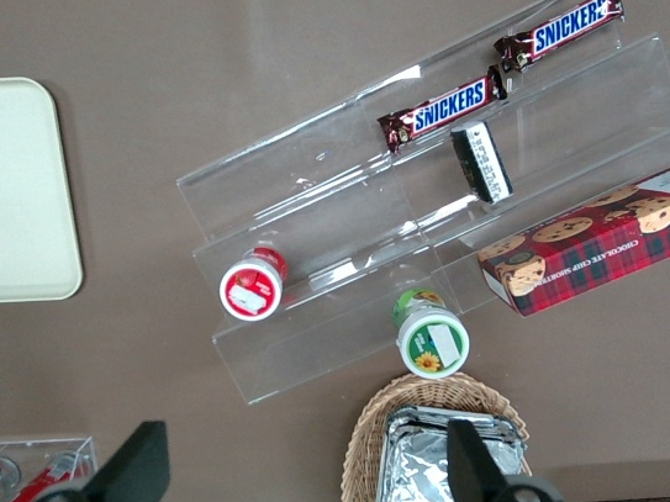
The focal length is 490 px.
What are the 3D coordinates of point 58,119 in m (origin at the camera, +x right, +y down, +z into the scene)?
(-0.310, -0.148, 0.561)

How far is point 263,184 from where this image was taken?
56.3cm

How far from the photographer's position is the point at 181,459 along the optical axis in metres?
0.65

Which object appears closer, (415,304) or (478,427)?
(415,304)

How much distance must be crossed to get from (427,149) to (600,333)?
0.31m

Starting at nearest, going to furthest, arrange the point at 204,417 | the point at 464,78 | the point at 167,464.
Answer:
the point at 167,464 → the point at 464,78 → the point at 204,417

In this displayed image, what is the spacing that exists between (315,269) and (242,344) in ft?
0.42

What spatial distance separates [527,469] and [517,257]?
14.08 inches

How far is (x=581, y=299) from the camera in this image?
0.59m

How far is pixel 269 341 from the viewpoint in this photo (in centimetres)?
50.6

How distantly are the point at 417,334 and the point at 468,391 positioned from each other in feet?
0.90

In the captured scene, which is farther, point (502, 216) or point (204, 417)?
point (204, 417)

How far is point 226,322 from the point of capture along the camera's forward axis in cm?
52.1

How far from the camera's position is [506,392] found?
24.31 inches

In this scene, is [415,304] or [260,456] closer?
[415,304]

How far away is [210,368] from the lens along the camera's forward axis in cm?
61.9

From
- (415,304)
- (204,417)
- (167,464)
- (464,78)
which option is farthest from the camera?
(204,417)

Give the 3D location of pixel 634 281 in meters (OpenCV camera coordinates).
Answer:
(0.360, 0.037, 0.584)

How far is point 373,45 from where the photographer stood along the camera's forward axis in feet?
1.76

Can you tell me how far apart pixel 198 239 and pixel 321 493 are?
37.4 cm

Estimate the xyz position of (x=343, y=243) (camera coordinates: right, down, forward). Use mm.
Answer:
(10, -9, 577)

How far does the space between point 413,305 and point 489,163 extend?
13.6cm

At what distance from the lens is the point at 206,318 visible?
606mm
